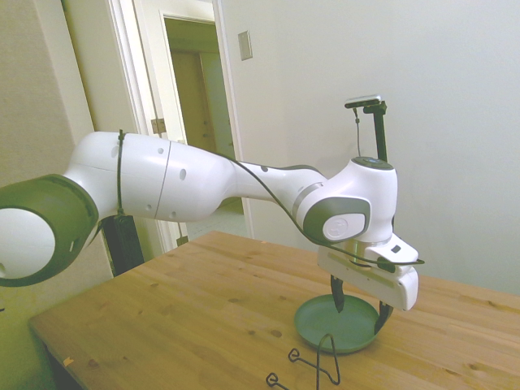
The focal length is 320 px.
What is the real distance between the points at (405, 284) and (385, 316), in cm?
10.5
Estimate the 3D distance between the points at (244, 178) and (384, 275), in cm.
29.2
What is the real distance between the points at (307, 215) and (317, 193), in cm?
3.8
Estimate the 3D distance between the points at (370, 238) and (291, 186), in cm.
15.6
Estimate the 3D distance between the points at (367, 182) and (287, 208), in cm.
14.0
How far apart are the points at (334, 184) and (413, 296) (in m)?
0.233
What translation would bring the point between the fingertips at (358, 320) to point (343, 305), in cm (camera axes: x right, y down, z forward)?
-2.6, -2.4, 2.4
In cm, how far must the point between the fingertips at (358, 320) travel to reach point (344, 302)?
4.4
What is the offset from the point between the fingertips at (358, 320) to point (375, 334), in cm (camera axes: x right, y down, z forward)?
2.1, 1.2, -3.8
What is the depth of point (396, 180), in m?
0.500
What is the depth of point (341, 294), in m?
0.660
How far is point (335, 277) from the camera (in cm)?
65.0
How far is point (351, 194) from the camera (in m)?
0.482
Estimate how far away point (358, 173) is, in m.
0.487
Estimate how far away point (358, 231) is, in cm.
48.8
